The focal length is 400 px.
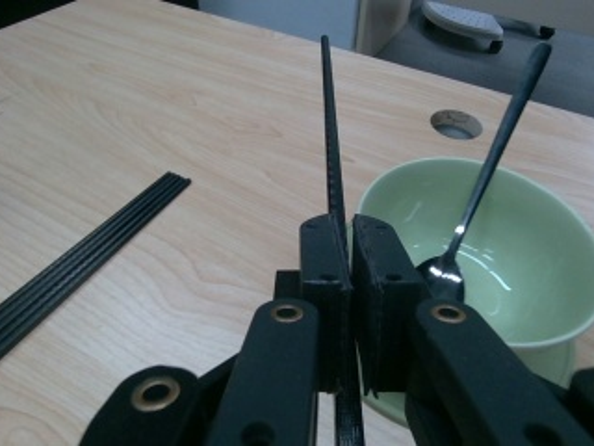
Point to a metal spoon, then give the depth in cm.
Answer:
(483, 177), 23.1 cm

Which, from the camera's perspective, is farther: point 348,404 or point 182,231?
point 182,231

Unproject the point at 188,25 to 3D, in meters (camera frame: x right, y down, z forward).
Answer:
(-0.140, -0.257, 0.524)

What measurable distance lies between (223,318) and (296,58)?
0.336 m

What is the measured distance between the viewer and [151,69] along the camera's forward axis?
1.461ft

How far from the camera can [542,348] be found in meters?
0.160

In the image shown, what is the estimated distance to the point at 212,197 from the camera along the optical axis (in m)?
0.314

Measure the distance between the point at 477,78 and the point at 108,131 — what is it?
5.145 ft

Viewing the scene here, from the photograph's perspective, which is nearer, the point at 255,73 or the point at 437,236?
the point at 437,236

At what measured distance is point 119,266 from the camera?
0.884 feet

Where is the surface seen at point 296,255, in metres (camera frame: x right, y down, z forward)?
(0.000, 0.022, 0.277)

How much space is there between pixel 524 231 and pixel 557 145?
18.4cm

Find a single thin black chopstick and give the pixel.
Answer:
(329, 121)

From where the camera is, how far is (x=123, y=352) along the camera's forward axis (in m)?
0.230

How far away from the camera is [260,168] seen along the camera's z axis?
13.28 inches

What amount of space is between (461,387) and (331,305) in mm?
28

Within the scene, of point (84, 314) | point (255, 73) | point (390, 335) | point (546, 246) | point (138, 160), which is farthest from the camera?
point (255, 73)

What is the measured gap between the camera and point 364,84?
430 millimetres

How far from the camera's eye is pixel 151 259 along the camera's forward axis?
0.898 feet
